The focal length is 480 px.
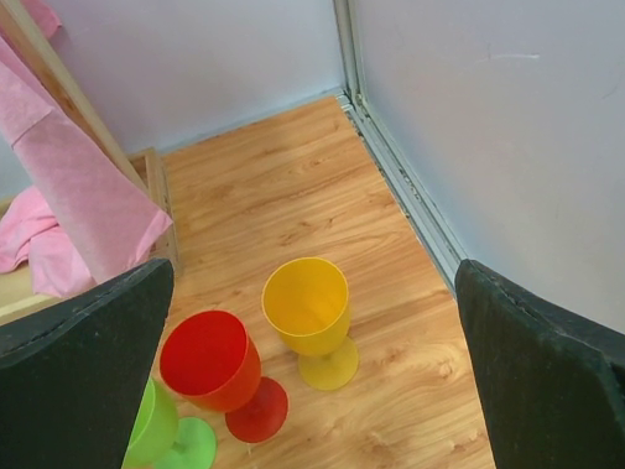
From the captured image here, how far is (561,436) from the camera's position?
0.276 feet

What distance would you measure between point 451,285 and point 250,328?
0.876 feet

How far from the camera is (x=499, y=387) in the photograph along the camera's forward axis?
0.374 feet

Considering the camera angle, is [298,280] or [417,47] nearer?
[298,280]

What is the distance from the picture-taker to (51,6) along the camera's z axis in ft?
2.195

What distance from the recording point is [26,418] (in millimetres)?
85

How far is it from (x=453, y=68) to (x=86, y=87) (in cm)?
58.3

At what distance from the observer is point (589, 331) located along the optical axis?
0.296 ft

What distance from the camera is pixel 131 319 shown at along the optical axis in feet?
0.411

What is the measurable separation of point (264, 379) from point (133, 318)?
489 millimetres

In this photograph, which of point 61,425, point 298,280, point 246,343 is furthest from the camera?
point 298,280

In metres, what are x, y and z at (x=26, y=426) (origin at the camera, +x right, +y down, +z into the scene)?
(-0.048, 0.032, 0.085)

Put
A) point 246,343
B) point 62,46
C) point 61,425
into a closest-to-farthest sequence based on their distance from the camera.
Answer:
point 61,425 < point 246,343 < point 62,46

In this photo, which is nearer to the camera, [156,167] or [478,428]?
[478,428]

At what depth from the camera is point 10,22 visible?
469 mm

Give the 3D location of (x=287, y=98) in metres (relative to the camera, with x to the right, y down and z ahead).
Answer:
(-0.046, -0.257, 0.899)

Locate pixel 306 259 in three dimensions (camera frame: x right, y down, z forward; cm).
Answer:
(-0.6, 2.4, 48.4)

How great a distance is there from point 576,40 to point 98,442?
351 mm

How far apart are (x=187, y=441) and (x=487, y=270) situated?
52.3 cm

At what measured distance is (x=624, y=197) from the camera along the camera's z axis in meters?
0.326

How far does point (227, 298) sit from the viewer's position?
2.200 ft

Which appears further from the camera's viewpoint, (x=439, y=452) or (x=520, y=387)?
(x=439, y=452)

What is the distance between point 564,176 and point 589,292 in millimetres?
110
